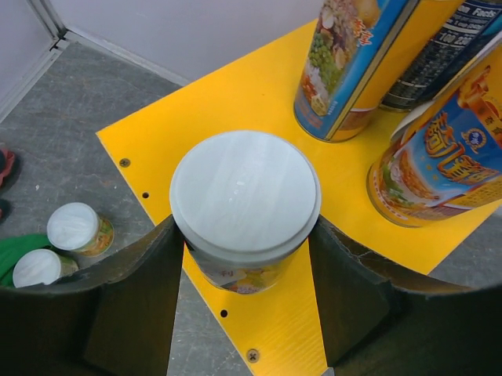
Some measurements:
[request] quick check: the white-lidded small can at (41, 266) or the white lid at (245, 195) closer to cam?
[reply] It looks like the white lid is nearer.
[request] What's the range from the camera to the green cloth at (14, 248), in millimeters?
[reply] About 494 millimeters.
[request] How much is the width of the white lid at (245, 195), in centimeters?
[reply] It's about 6.2 centimeters across.
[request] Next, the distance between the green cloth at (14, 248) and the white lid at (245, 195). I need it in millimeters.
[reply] It comes to 541 millimeters.
